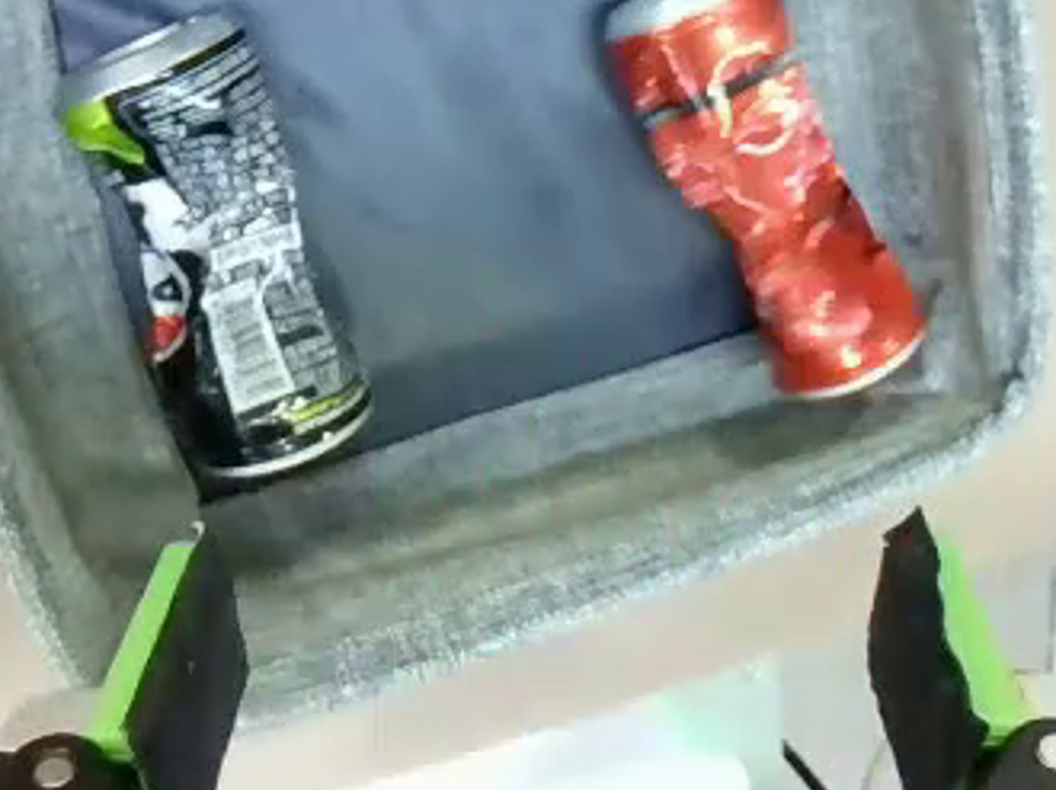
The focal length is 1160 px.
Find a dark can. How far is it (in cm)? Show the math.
Location: (216, 247)
Edges: (143, 35), (291, 471)
Apparent size = sqrt((291 - 143)^2 + (471 - 35)^2) = 460 px
Actual size: about 11.4 cm
Depth = focal length * actual size / apparent size = 1160 * 11.4 / 460 = 28.7 cm
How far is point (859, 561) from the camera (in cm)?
42.5
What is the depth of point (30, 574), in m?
0.245
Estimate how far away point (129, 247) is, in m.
0.309
